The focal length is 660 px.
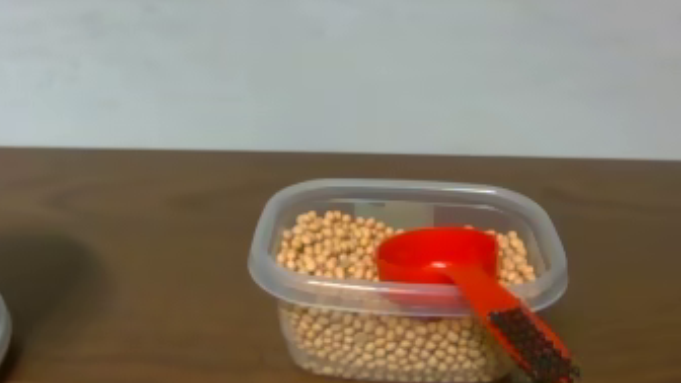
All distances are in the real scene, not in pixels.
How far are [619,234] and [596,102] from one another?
0.497ft

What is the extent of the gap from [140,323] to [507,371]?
0.702ft

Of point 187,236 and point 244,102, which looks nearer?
point 187,236

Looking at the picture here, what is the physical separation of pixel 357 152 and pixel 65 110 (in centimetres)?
26.3

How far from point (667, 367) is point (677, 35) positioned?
329mm

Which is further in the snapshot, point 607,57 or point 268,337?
point 607,57

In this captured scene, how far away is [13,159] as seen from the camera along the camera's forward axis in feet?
1.959

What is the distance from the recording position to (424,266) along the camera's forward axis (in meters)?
0.345

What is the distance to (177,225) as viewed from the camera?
49.4 cm

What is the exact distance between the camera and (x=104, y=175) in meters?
0.572

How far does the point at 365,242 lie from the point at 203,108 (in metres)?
0.284

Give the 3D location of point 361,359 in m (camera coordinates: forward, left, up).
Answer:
(0.328, -0.011, -0.085)

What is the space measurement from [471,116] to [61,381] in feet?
1.332

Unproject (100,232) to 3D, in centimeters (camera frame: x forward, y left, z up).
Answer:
(48.7, 17.7, -3.1)

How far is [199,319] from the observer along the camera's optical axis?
1.290 ft

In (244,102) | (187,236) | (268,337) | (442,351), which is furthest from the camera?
(244,102)

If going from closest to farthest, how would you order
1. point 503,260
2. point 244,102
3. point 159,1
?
point 503,260 → point 159,1 → point 244,102

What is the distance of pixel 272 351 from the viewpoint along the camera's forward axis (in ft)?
1.199

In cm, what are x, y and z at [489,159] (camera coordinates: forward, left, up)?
(61.4, -13.8, 2.9)

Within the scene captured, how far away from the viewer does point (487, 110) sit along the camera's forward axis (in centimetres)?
59.8

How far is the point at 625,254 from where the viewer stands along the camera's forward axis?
465 mm

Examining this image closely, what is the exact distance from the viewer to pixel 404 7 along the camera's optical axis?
56.0 cm

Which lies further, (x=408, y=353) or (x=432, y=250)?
(x=432, y=250)
